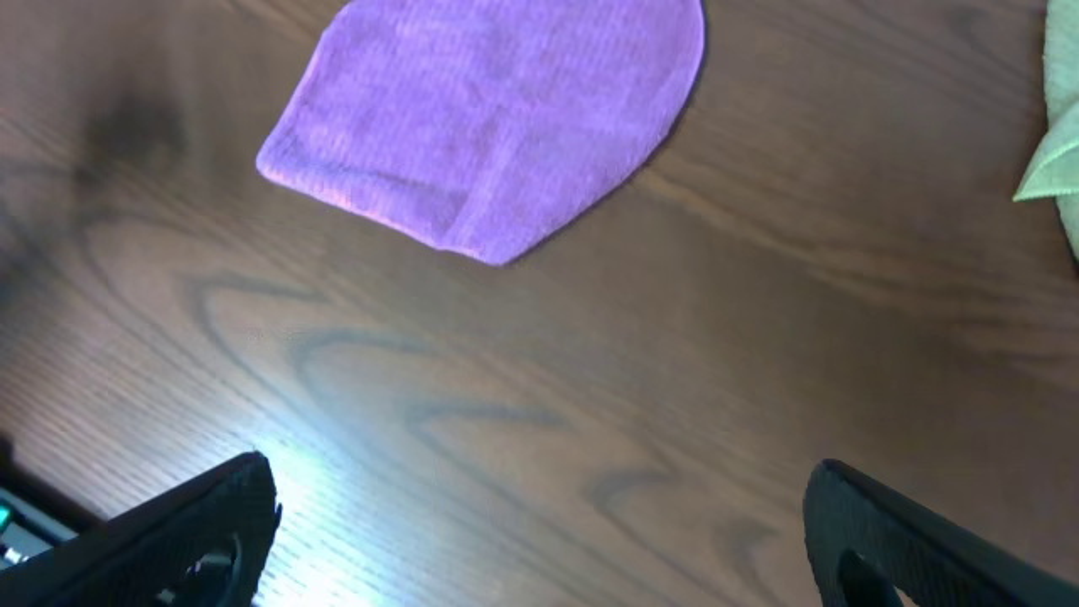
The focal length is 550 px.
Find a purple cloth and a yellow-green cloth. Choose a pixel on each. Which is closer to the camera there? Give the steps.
Purple cloth: at (481, 110), depth: about 43.5 cm
Yellow-green cloth: at (1051, 179), depth: about 38.7 cm
Depths: 38.7 < 43.5
Closer to the camera: yellow-green cloth
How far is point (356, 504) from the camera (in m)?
0.370
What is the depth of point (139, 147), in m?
0.436
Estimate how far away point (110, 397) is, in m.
0.389
